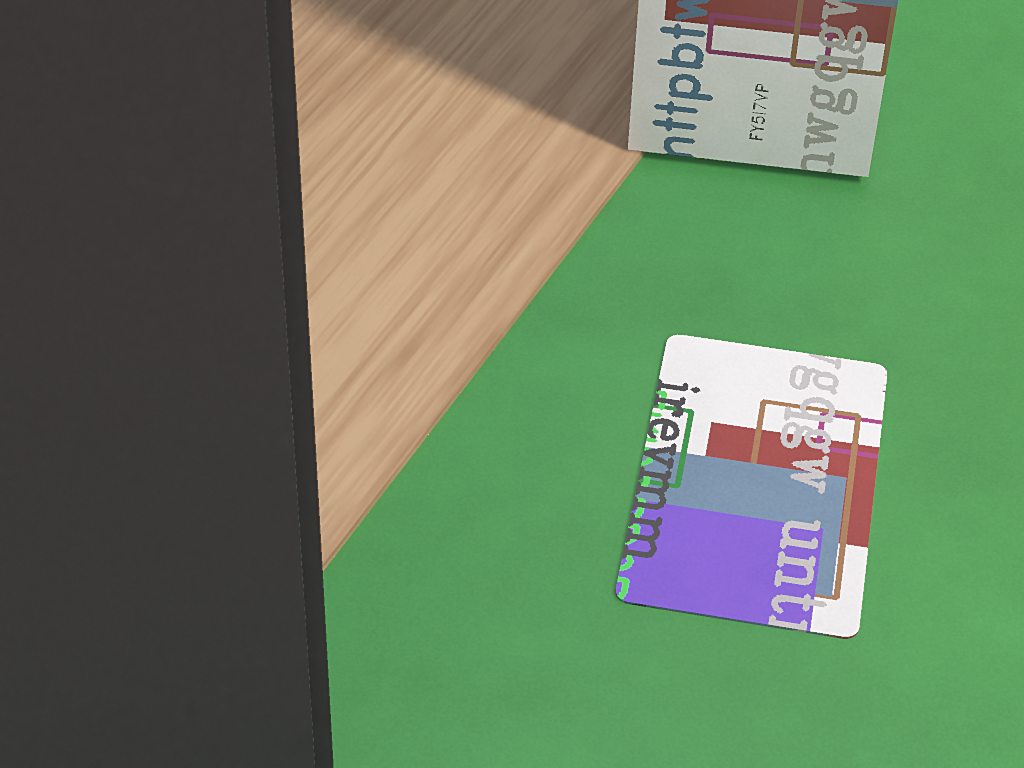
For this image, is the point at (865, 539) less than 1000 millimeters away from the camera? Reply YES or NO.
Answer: YES
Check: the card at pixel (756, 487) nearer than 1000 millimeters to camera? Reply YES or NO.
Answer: YES
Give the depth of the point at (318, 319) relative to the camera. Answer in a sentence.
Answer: I'd say 577 millimeters.
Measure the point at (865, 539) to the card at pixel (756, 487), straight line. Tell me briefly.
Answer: Close to 28 millimeters.
